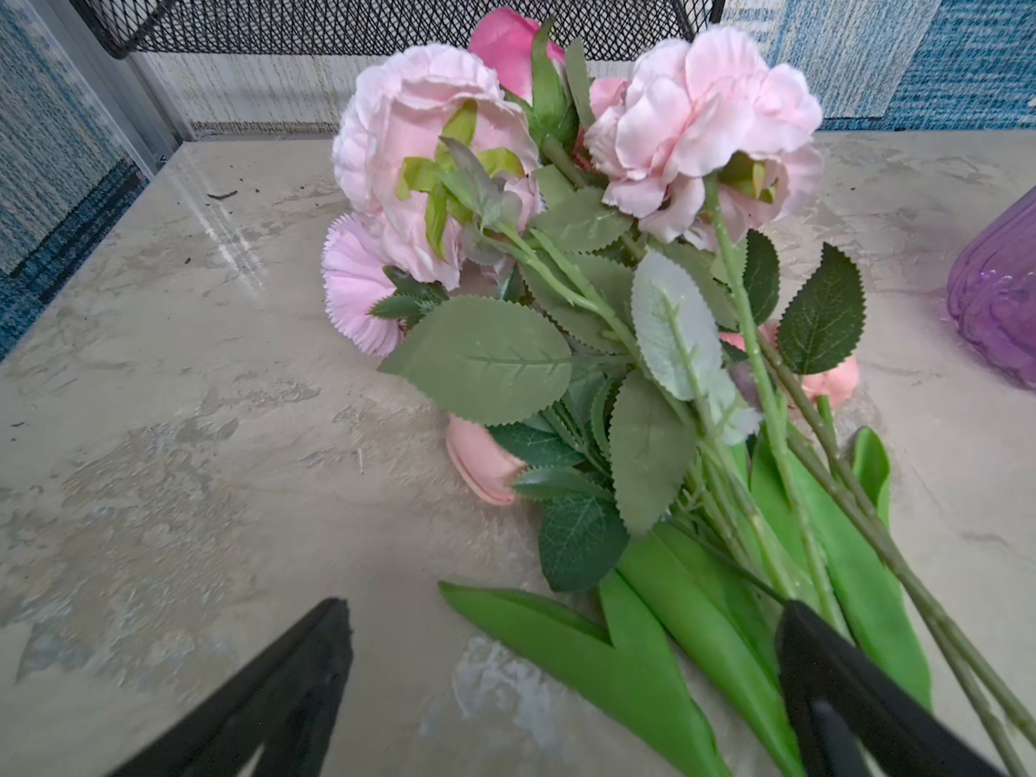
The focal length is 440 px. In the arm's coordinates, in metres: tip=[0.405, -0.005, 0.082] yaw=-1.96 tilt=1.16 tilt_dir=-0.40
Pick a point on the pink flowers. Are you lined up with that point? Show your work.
Pink flowers: at (699, 128)
Where the gripper would land, going straight down: (563, 665)
Error right in the image ≈ 0.040 m
Error up in the image ≈ 0.116 m
Image right, in the arm's axes = (cos(yaw), sin(yaw)) = (cos(-1.96), sin(-1.96)) = (-0.379, -0.925)
Image up, in the arm's axes = (-sin(yaw), cos(yaw)) = (0.925, -0.379)
Move = error right · image right + error up · image up = 0.040 · (-0.379, -0.925) + 0.116 · (0.925, -0.379) = (0.092, -0.081) m
Target = tip + move = (0.405, -0.005) + (0.092, -0.081) = (0.497, -0.086) m
Length of the move = √(0.092² + (-0.081)²) = 0.123 m
Lined up (within 0.02 m)? 0.123 ≥ 0.02, so no
